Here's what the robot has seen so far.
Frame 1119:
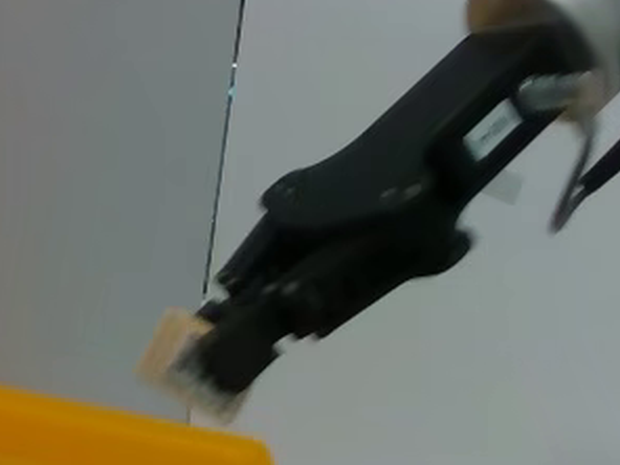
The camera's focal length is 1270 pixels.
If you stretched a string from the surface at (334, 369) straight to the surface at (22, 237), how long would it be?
~27.6 cm
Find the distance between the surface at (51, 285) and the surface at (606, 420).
~36.9 cm
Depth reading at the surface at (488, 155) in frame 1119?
~45.1 cm
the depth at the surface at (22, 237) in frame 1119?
~68.6 cm
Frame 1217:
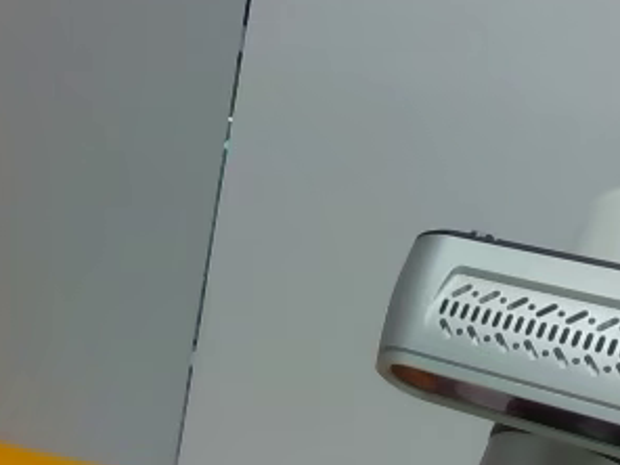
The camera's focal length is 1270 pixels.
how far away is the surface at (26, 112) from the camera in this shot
~68.0 cm
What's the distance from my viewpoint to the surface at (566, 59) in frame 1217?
~85.5 cm
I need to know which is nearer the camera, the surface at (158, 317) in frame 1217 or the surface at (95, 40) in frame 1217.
The surface at (95, 40) in frame 1217
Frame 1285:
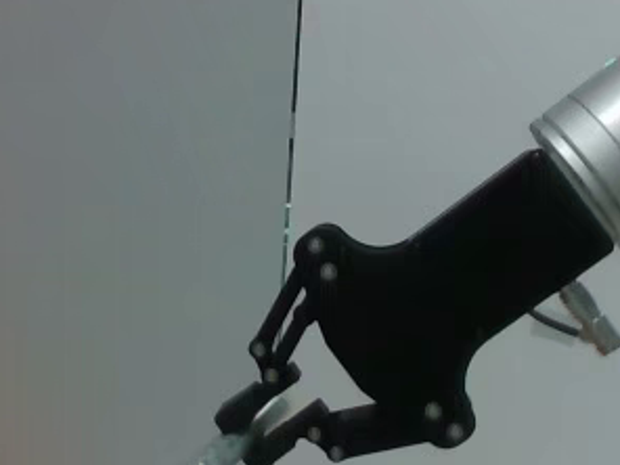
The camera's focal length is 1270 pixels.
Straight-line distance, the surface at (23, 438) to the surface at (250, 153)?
~29.6 cm
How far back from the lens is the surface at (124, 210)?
~73.1 cm
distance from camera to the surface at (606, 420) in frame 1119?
~83.3 cm
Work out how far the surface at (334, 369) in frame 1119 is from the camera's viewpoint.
~88.0 cm
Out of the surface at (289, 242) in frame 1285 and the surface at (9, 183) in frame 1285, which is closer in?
The surface at (9, 183) in frame 1285
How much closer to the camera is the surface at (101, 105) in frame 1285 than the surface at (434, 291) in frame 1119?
15.7 cm
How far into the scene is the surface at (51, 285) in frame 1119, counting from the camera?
~71.9 cm
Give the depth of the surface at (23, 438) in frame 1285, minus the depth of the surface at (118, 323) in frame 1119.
-15.0 cm
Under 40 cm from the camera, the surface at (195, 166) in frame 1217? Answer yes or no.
No
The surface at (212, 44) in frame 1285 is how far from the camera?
~82.0 cm
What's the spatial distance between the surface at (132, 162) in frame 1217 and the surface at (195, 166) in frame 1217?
~8.6 cm
